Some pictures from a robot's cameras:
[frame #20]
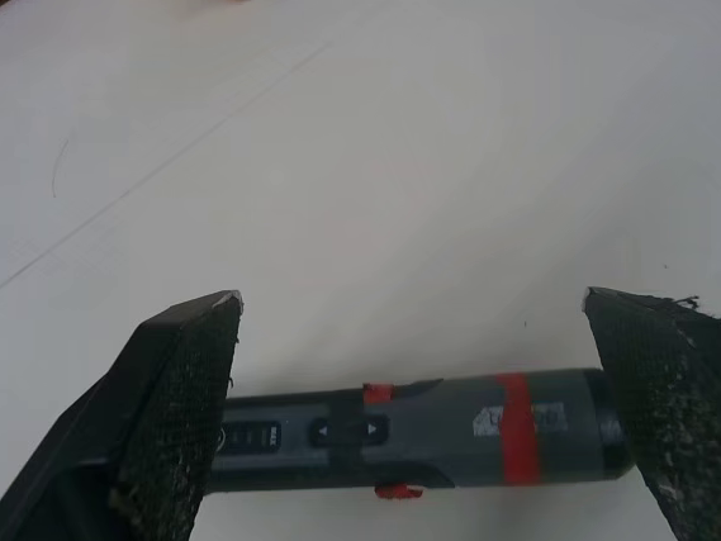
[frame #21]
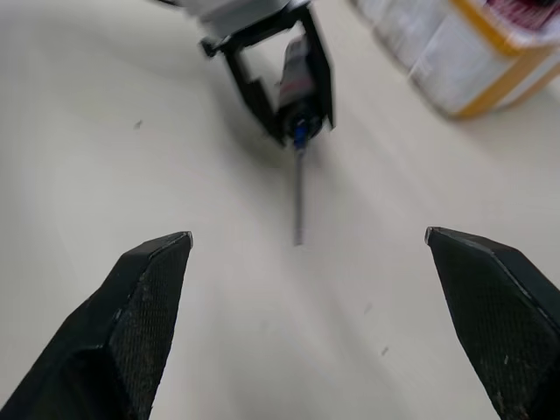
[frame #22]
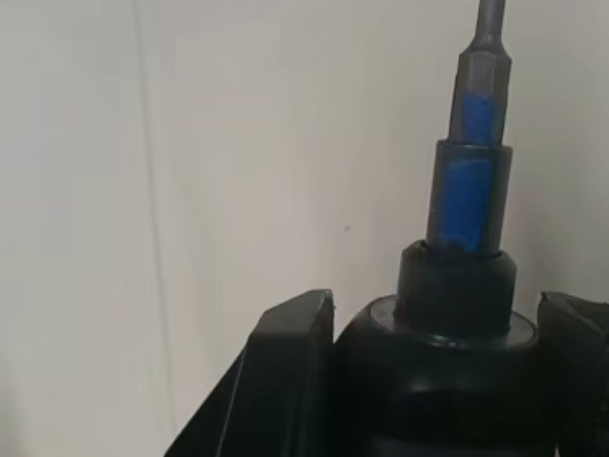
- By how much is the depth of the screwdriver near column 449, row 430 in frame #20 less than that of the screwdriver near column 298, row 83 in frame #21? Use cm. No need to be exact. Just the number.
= 11
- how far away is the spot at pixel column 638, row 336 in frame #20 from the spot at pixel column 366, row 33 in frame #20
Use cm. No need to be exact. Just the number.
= 24
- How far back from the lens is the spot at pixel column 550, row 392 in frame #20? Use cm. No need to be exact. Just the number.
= 12
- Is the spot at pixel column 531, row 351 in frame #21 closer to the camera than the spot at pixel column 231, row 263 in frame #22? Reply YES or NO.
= YES.
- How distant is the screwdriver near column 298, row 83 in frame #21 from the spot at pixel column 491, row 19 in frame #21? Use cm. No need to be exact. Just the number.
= 20
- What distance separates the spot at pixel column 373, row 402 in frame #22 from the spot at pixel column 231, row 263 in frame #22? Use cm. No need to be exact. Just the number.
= 13
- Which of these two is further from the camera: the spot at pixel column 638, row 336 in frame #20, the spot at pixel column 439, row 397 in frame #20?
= spot at pixel column 439, row 397 in frame #20
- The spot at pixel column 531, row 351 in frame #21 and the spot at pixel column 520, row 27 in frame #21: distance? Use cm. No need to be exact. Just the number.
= 34
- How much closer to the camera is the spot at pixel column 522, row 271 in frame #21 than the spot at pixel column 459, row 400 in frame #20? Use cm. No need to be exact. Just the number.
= 6
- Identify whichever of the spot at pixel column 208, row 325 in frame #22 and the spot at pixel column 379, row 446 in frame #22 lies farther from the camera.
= spot at pixel column 208, row 325 in frame #22
